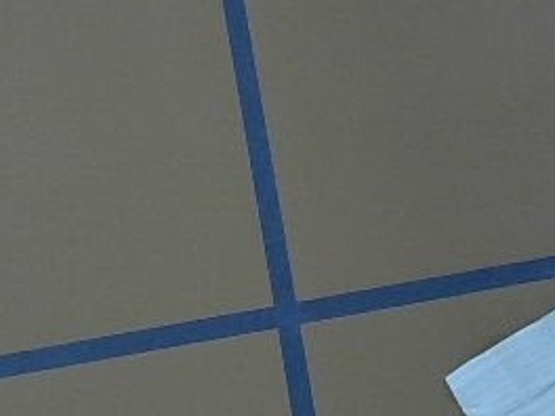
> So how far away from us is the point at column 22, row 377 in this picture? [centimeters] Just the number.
43.2
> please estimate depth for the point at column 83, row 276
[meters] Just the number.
0.439
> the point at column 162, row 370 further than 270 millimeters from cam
Yes
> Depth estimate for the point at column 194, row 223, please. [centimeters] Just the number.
44.0
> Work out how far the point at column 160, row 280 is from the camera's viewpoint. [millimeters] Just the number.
436
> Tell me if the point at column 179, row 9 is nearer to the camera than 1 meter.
Yes
